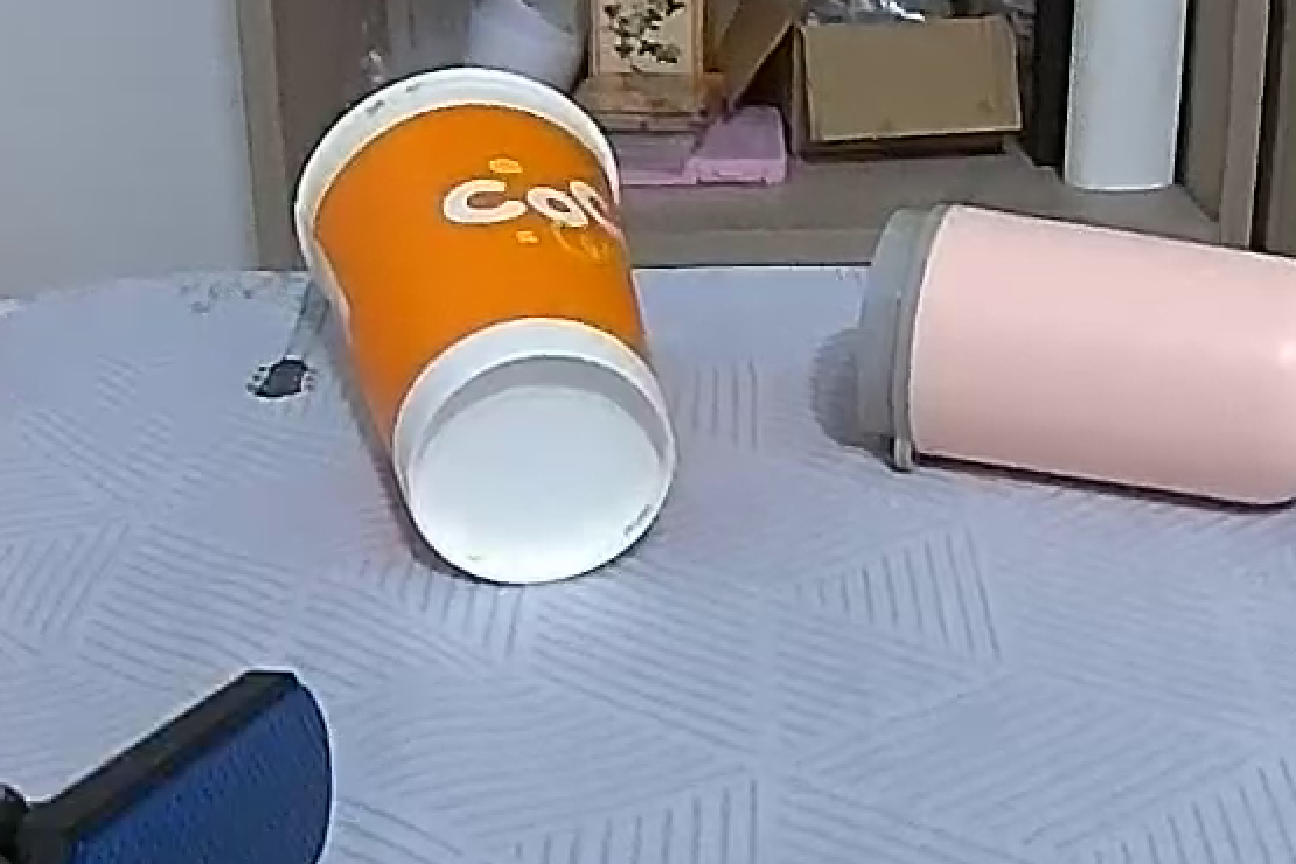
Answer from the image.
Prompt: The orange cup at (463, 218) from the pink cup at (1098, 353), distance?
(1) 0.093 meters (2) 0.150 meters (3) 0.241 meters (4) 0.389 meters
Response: 2

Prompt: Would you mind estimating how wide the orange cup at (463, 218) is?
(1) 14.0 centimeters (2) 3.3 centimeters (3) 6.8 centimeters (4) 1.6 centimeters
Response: 3

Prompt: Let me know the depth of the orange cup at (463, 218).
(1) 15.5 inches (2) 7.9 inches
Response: 1

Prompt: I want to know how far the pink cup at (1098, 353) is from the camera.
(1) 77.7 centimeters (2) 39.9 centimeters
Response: 2

